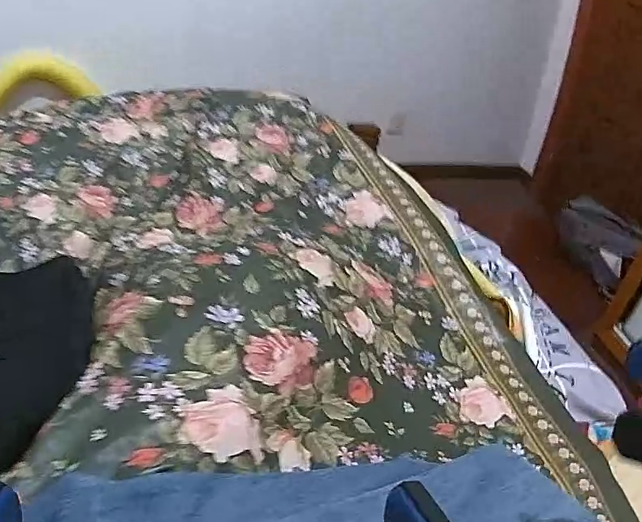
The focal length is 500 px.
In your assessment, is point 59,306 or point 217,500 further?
point 59,306

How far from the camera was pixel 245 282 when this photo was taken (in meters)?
0.41

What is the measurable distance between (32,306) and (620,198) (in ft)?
7.10

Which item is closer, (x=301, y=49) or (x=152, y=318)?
(x=152, y=318)

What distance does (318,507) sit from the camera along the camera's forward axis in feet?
0.80

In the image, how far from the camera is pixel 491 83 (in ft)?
6.56

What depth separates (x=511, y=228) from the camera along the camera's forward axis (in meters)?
1.92

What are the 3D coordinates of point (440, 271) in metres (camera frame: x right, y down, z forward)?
(0.136, 0.008, 0.559)

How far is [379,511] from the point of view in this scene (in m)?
0.25

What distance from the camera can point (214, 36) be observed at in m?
1.37

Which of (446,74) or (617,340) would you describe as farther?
(446,74)

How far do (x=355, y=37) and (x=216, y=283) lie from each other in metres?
1.45

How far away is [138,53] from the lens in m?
1.29

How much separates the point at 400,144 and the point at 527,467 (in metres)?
1.77

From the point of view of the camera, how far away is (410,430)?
396 mm

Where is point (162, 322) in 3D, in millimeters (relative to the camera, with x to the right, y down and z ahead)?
(-117, 45, 357)

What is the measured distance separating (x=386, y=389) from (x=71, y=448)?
260mm

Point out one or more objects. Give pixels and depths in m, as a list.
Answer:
- floral bedspread (242, 284): 0.409 m
